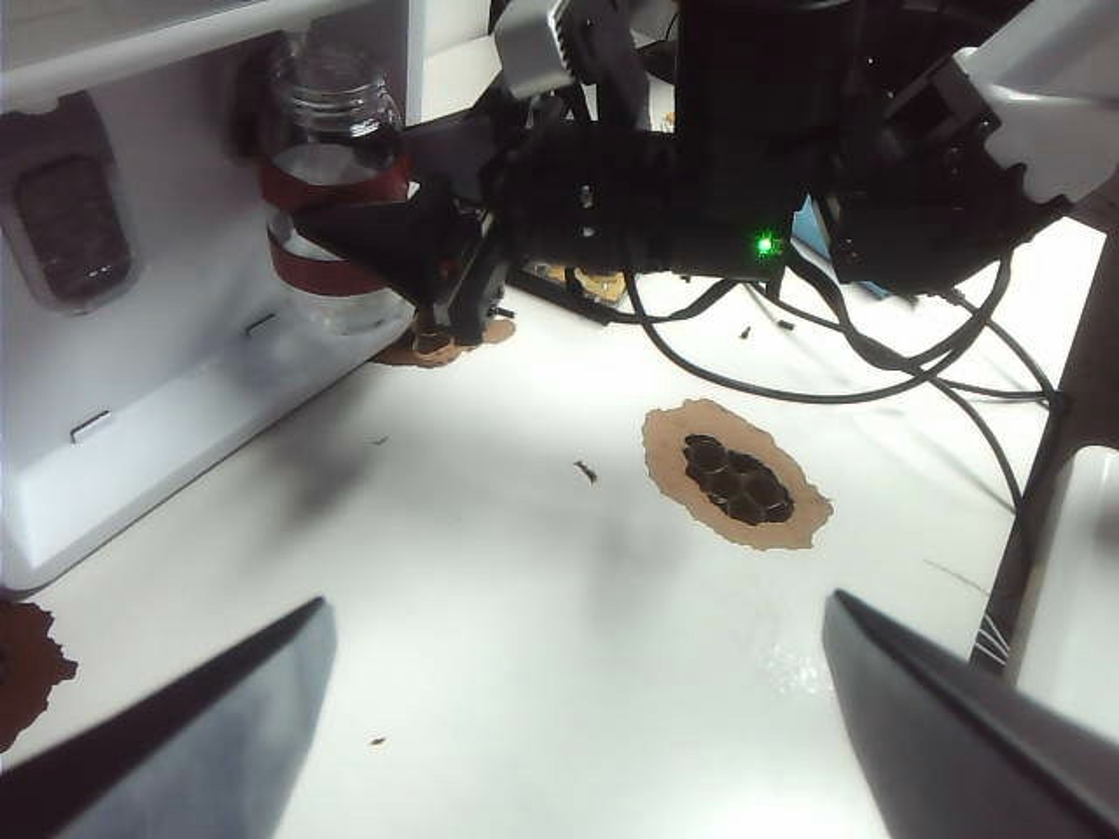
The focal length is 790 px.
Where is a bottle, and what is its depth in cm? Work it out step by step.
Location: (333, 144)
Opposite edges: (332, 42), (335, 332)
Apparent size = sqrt((335 - 332)**2 + (332 - 42)**2) = 290 px
Physical size ~ 12.4 cm
Depth = focal length * physical size / apparent size = 790 * 12.4 / 290 = 33.8 cm
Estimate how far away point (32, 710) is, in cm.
31.1
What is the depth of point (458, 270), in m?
0.276
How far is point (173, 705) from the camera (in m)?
0.075
